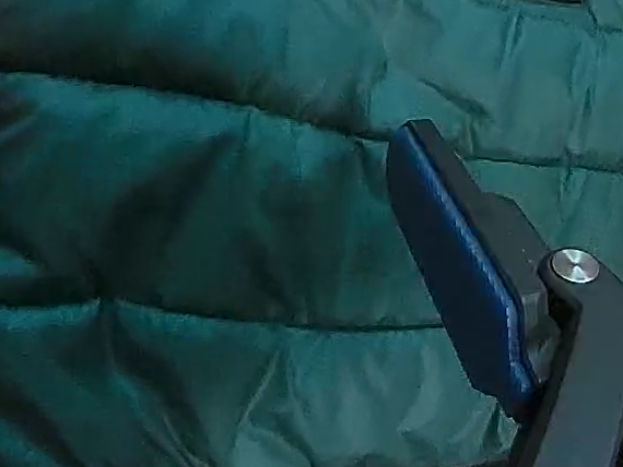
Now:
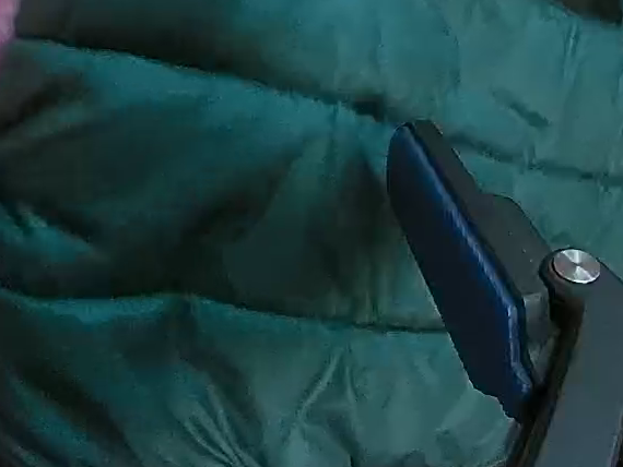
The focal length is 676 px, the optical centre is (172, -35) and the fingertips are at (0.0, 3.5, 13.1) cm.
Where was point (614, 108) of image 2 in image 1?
[569, 89]
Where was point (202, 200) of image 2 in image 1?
[119, 209]
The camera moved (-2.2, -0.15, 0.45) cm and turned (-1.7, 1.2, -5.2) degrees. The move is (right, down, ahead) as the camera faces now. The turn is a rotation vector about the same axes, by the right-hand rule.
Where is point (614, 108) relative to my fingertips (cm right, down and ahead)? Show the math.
Same point in image 1: (569, 89)
Lens distortion: too large to triangulate
Estimated depth ≈ 15.5 cm
Right of the camera ≈ 12.3 cm
Down from the camera ≈ 4.0 cm
Offset = (right, down, depth) − fingertips = (12.3, 4.0, 15.5) − (0.0, 3.5, 13.1) = (12.3, 0.5, 2.4) cm
If I closed now, would that point be between the fingertips? no
